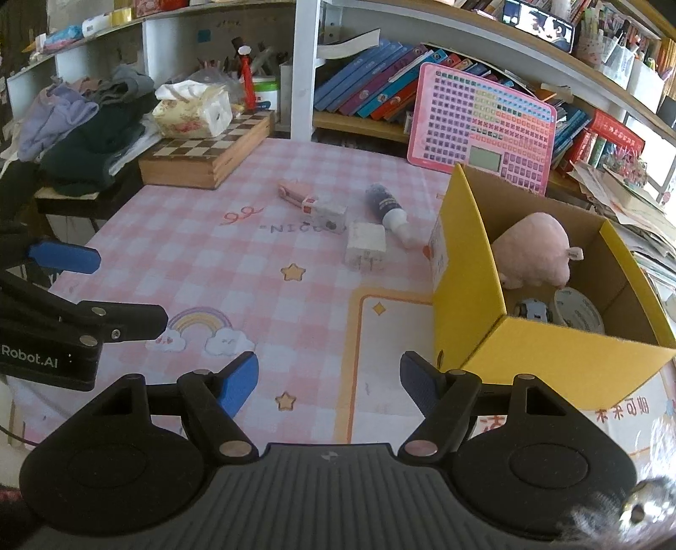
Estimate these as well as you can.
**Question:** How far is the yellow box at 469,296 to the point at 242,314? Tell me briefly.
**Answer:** roughly 20.0 centimetres

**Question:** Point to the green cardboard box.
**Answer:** This image doesn't seem to have a green cardboard box in it.

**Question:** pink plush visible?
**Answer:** yes

